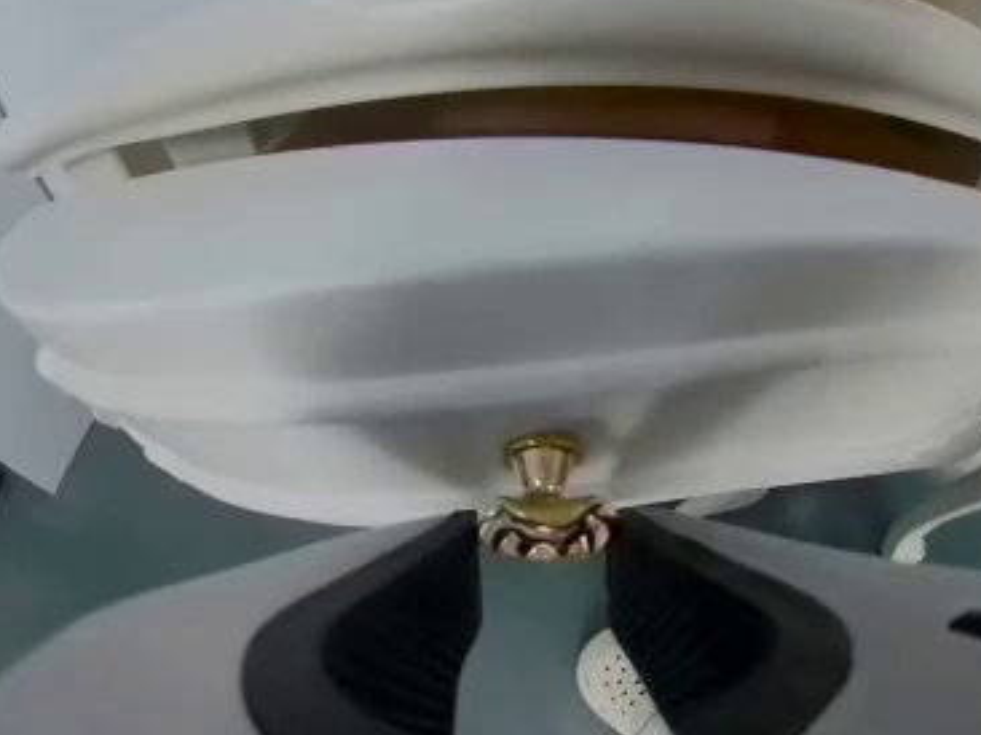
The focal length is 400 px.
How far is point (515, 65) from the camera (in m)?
0.081
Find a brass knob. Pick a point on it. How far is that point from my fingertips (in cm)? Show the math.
Where the fingertips would meet: at (570, 505), depth ≈ 11.0 cm
Brass knob: at (537, 524), depth ≈ 8.8 cm
Ahead = object depth - fingertip depth = 8.8 - 11.0 = -2.2 cm
Right of the fingertips ≈ -0.9 cm
Down from the fingertips ≈ -0.6 cm
Distance = √(ahead² + right² + down²) = √((-2.2)² + (-0.9)² + (-0.6)²) = 2.5 cm
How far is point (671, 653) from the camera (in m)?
0.068
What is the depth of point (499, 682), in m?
0.478
